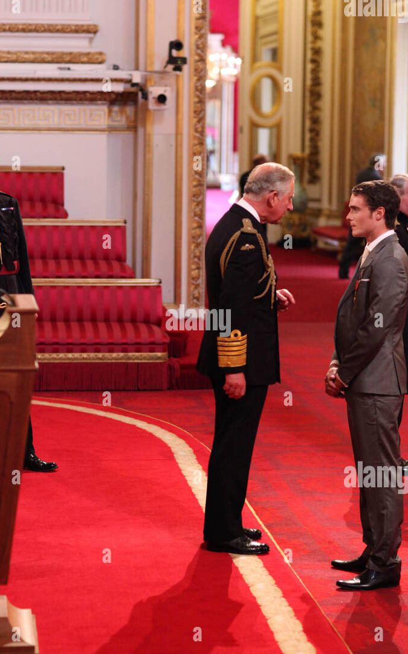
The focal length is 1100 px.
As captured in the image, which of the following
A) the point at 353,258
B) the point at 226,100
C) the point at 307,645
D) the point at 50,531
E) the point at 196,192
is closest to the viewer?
the point at 307,645

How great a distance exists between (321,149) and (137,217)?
8621mm

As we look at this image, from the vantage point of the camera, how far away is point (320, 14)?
17111 mm

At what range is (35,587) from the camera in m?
3.69

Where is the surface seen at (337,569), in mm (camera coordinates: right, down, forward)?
(501, 911, 4095)

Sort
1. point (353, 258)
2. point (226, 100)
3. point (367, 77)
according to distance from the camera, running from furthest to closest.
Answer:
point (226, 100) > point (367, 77) > point (353, 258)

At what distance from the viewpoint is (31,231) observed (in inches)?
327

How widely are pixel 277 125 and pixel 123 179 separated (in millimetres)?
8869

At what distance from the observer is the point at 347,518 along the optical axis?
473 cm

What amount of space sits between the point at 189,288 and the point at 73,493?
467cm

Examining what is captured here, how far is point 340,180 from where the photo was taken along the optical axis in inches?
675

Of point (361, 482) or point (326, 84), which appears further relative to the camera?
point (326, 84)

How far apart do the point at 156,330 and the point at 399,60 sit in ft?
29.9

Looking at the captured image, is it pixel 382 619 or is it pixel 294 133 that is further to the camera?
pixel 294 133

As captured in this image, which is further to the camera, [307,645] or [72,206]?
[72,206]

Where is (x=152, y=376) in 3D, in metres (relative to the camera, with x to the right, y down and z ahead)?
(-0.34, 0.33, 7.30)

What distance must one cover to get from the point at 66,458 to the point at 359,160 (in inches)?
479

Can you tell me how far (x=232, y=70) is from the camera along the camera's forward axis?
27.7 m

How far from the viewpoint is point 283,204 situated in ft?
13.2

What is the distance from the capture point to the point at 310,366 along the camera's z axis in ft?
27.2

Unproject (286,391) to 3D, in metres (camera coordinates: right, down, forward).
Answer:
(0.56, 0.44, 7.45)

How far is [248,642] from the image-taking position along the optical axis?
3.33m

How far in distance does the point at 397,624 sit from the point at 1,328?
1.65 meters
